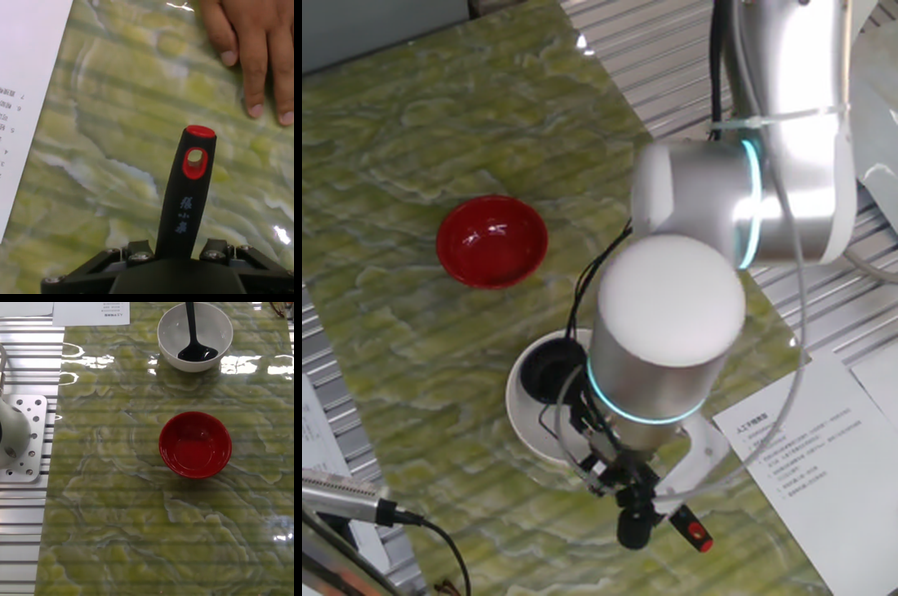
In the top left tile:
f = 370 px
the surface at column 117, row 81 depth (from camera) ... 0.357 m
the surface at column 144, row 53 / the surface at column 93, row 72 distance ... 0.052 m
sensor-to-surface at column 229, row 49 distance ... 0.333 m
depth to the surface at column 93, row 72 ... 0.358 m
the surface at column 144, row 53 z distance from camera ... 0.356 m
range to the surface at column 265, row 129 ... 0.351 m
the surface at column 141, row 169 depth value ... 0.358 m
